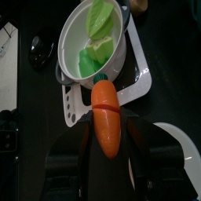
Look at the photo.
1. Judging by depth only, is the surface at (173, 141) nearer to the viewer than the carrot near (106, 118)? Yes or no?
Yes
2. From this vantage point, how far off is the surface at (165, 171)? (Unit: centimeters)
I'd estimate 7.1 cm.
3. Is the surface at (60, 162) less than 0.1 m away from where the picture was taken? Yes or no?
Yes
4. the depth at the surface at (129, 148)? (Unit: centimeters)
That's 11.6 cm.
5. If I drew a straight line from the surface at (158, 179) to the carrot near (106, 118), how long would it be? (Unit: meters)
They're about 0.068 m apart.
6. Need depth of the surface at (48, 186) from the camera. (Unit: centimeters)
Depth: 6.8 cm.
